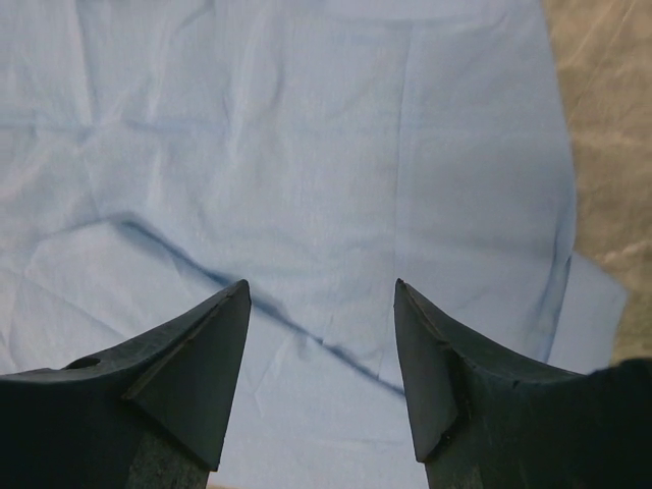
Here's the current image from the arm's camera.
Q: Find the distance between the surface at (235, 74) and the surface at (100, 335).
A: They're about 0.205 m apart.
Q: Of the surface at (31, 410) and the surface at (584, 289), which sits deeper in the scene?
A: The surface at (584, 289) is the more distant one.
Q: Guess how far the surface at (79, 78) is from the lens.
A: Looks like 0.244 m.
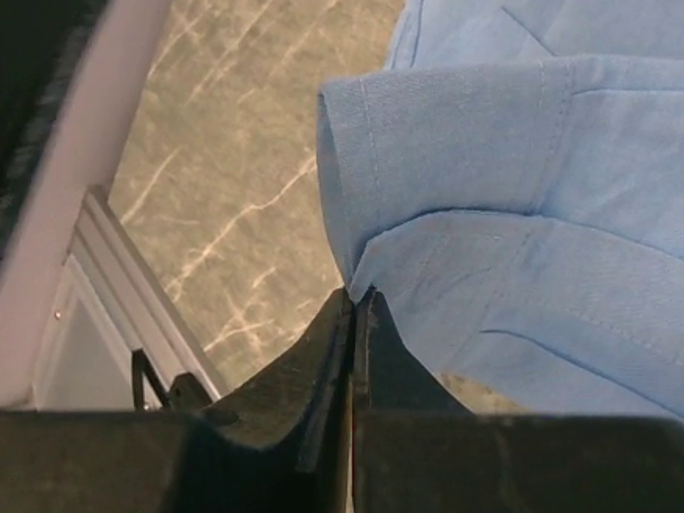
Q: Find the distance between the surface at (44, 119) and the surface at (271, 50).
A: They're about 0.297 m apart.
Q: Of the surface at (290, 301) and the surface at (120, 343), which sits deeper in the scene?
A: The surface at (120, 343) is the more distant one.
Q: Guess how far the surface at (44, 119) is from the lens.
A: Looks like 0.090 m.
